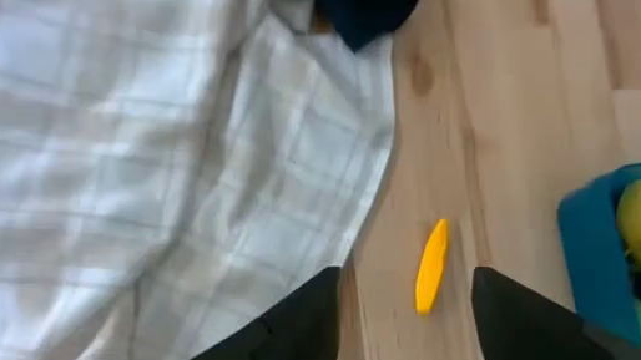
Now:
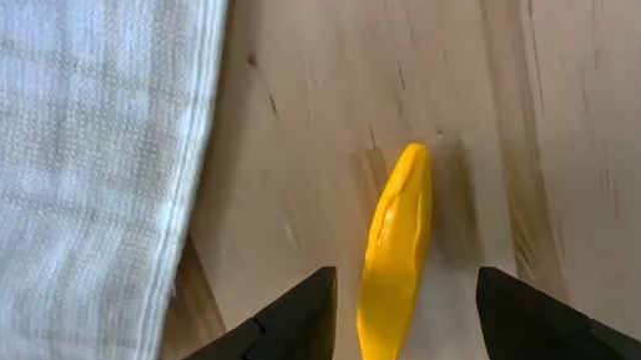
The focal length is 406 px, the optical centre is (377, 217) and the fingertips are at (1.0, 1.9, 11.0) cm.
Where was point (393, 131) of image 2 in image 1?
[434, 215]
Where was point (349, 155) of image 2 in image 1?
[417, 222]
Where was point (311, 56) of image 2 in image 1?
[408, 187]
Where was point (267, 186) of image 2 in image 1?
[385, 230]
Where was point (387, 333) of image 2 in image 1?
[428, 294]
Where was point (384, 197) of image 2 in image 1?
[430, 240]
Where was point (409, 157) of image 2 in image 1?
[440, 224]
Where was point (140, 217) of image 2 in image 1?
[337, 234]
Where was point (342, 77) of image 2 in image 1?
[418, 195]
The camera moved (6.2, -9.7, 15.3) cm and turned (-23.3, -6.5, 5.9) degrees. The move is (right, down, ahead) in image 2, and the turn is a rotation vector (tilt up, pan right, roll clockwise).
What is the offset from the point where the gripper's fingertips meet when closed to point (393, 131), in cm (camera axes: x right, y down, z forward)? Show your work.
Match in image 1: (434, 215)
Lens distortion: small
Corrected for the turn = (434, 215) rotated by (23.3, 6.5, -5.9) degrees = (481, 28)
Parallax in y = 28 − 131 = -103 px
Pixels from centre = 28 − 217 = -189 px
Depth = (focal length × move down − pixels from centre × move ahead) / parallax = (406 × (-9.7) − (-189) × 15.3) / (-103) = (-3938.2 − (-2891.7)) / (-103) = -1046.5 / (-103) = 10.2 cm
Right of the camera = (x − centre x) × depth / focal length = (393 − 377) × 10.2 / 406 = 0.4 cm
Down from the camera = (y − centre y) × depth / focal length = (131 − 217) × 10.2 / 406 = -2.2 cm
From the fingertips = (right, down, depth) − fingertips = (0.4, -2.2, 10.2) − (1.0, 1.9, 11.0) = (-0.6, -4.1, -0.8) cm
Between the fingers? no
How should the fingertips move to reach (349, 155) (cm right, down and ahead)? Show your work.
Match in image 1: (417, 222)
Lens distortion: small
Corrected for the turn = (417, 222) rotated by (23.3, 6.5, -5.9) degrees = (462, 39)
Parallax in y = 39 − 155 = -116 px
Pixels from centre = 39 − 217 = -178 px
Depth = (focal length × move down − pixels from centre × move ahead) / parallax = (406 × (-9.7) − (-178) × 15.3) / (-116) = (-3938.2 − (-2723.4)) / (-116) = -1214.8 / (-116) = 10.5 cm
Right of the camera = (x − centre x) × depth / focal length = (349 − 377) × 10.5 / 406 = -0.7 cm
Down from the camera = (y − centre y) × depth / focal length = (155 − 217) × 10.5 / 406 = -1.6 cm
From the fingertips = (right, down, depth) − fingertips = (-0.7, -1.6, 10.5) − (1.0, 1.9, 11.0) = (-1.7, -3.5, -0.5) cm
Between the fingers? no
